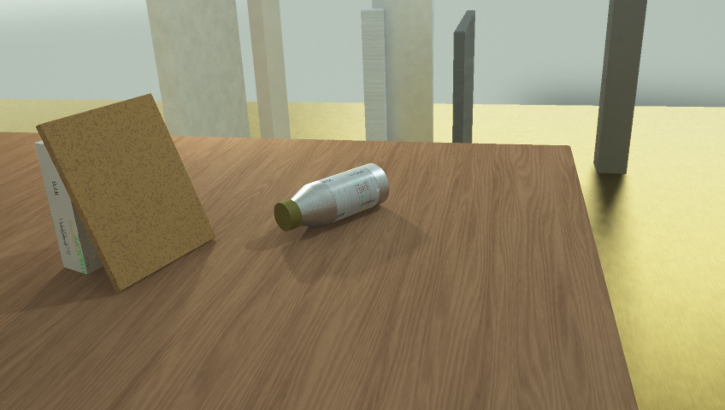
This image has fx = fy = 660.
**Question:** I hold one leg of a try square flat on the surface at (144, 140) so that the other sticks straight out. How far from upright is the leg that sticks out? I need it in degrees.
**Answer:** 67

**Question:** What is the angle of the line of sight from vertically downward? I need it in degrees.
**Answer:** 68

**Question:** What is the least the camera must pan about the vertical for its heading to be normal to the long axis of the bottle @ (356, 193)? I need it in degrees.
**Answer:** 43

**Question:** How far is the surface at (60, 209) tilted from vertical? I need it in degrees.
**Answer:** 0

